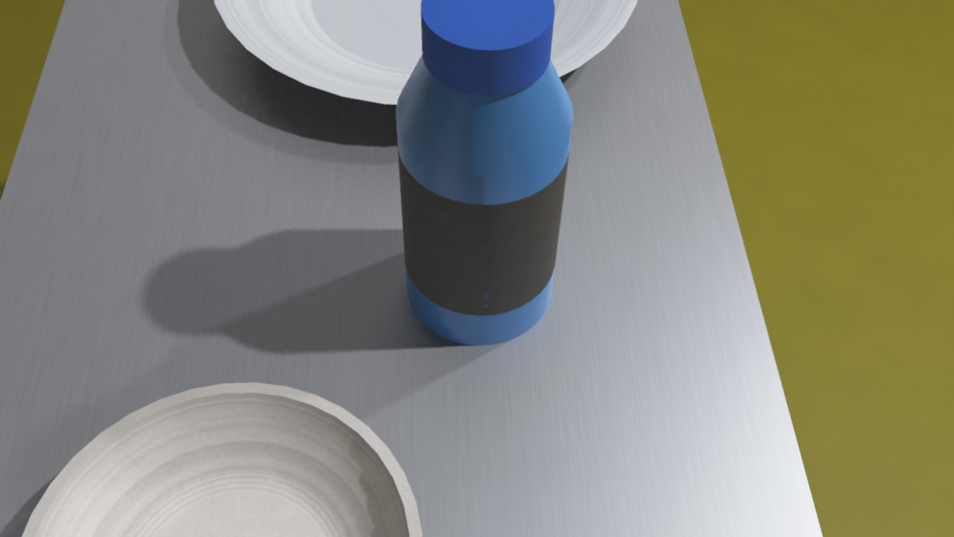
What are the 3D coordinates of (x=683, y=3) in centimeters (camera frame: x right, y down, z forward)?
(23.7, -30.5, 116.4)

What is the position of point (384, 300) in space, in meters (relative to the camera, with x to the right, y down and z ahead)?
(-0.028, 0.010, 0.303)

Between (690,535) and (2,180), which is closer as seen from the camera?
(690,535)

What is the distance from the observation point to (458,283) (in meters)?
0.271

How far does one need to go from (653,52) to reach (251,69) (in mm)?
147

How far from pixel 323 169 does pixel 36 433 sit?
0.120m

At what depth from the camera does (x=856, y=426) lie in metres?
0.827

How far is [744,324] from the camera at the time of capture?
0.984ft

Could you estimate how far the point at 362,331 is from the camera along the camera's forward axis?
29.6 centimetres

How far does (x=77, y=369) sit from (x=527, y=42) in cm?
16.1

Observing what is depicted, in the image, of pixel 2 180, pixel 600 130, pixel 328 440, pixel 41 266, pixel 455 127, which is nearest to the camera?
pixel 455 127

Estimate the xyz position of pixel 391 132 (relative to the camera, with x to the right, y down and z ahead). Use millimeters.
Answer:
(-29, -47, 347)

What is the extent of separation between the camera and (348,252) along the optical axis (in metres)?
0.314

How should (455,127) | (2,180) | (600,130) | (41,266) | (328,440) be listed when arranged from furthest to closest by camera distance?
1. (2,180)
2. (600,130)
3. (41,266)
4. (328,440)
5. (455,127)

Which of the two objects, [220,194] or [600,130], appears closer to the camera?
[220,194]

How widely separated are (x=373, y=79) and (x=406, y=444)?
0.438 ft

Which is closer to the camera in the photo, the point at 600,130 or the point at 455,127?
the point at 455,127

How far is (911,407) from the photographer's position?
2.754 ft

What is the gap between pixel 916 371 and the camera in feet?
2.826

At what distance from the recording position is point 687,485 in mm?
268

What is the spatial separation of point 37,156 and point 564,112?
191 millimetres

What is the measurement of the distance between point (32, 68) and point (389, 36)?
0.841 metres

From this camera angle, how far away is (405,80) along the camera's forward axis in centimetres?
34.8
